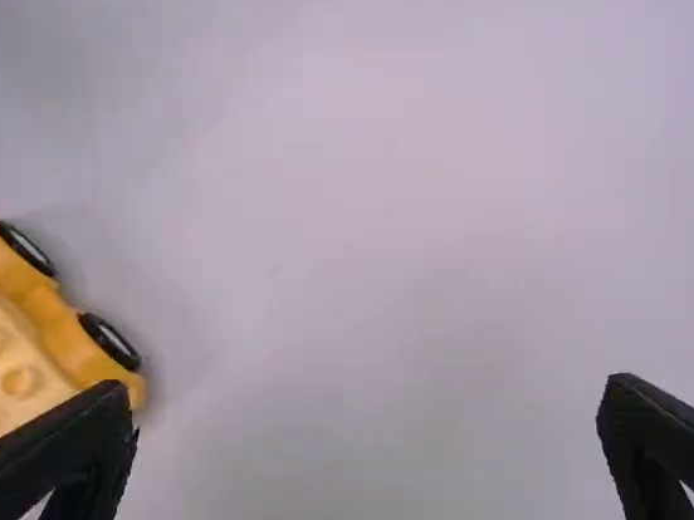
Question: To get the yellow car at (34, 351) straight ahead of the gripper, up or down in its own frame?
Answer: down

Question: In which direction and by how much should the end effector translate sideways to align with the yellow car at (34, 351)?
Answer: left by 9.9cm

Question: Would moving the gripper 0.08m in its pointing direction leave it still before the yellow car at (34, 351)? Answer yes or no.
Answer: no

